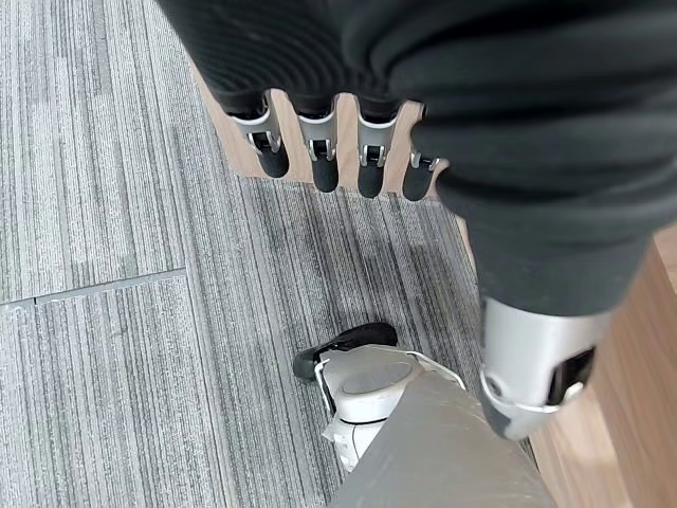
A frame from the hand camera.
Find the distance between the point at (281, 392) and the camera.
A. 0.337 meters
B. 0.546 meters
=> B
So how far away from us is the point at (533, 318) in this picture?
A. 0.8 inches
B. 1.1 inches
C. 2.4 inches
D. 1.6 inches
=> C
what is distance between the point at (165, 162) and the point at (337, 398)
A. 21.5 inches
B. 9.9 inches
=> A
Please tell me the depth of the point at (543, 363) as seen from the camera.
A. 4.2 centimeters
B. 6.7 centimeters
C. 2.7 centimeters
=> B
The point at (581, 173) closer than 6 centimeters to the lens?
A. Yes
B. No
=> A
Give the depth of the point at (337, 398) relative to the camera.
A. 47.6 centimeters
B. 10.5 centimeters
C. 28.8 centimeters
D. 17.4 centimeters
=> C
